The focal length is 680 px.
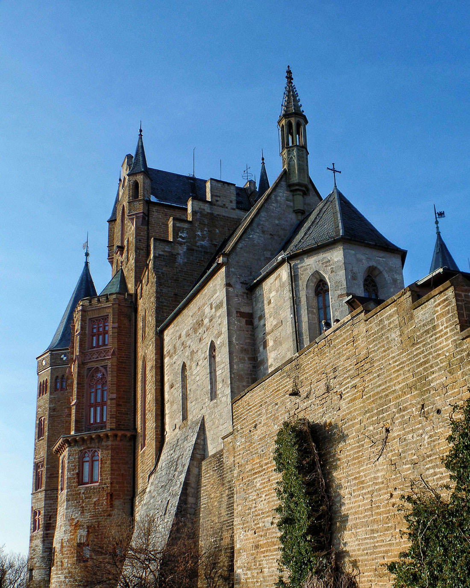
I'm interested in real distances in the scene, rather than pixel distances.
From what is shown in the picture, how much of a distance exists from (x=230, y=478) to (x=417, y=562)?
33.6 ft

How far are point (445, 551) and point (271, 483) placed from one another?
609 cm

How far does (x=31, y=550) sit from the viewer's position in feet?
118

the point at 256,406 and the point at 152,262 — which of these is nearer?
the point at 256,406

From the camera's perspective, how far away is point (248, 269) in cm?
2447

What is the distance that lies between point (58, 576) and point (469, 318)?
2391 centimetres

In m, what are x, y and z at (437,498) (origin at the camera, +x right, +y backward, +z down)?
(2.89, -9.74, 2.91)

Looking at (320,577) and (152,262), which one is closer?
(320,577)

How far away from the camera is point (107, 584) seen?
2025 cm

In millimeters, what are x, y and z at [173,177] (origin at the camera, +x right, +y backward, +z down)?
(-3654, -40406, -6865)

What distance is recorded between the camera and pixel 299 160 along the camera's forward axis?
27.7m

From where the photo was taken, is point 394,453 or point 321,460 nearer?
point 394,453

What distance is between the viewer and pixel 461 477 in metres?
9.35

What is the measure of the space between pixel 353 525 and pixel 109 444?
19.9m

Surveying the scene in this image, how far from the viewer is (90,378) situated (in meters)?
32.7

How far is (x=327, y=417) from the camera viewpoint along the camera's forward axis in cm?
1336

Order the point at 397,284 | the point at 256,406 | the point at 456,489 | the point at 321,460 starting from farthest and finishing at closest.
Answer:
the point at 397,284 > the point at 256,406 > the point at 321,460 > the point at 456,489

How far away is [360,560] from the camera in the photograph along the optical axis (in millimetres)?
11641

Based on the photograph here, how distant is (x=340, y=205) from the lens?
2319 cm

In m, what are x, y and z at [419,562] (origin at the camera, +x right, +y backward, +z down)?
(2.66, -9.87, 3.87)

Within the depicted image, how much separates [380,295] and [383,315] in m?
9.82

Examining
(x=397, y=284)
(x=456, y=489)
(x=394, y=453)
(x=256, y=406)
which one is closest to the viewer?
(x=456, y=489)

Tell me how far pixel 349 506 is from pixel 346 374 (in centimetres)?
239
